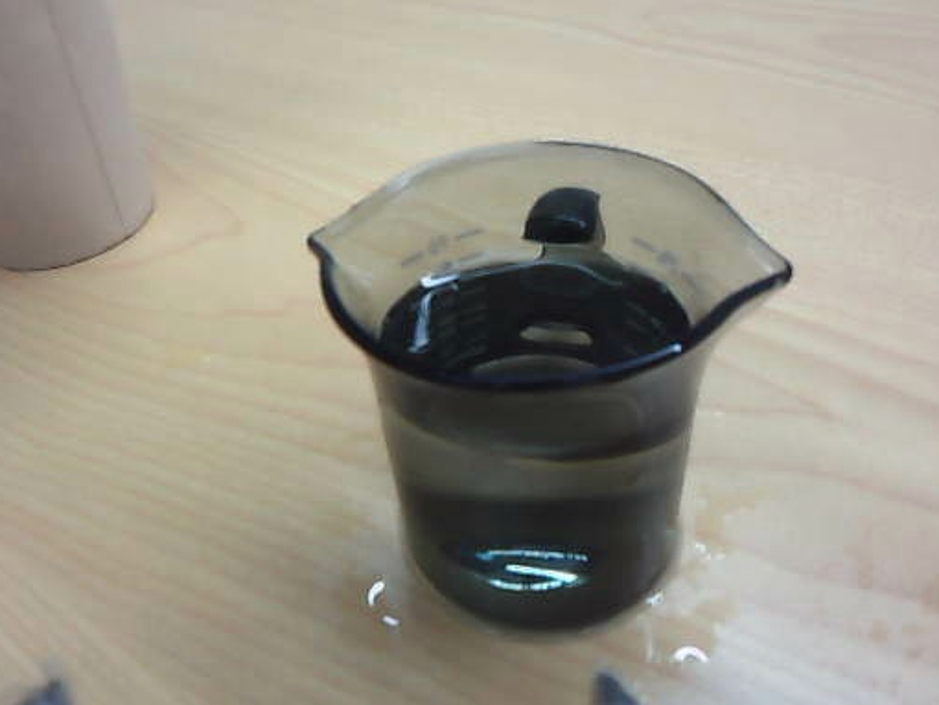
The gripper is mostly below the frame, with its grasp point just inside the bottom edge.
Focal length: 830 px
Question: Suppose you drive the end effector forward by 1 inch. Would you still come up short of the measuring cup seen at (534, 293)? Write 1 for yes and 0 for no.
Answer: 1

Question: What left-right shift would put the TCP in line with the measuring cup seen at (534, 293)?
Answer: Right by 2.8 centimetres

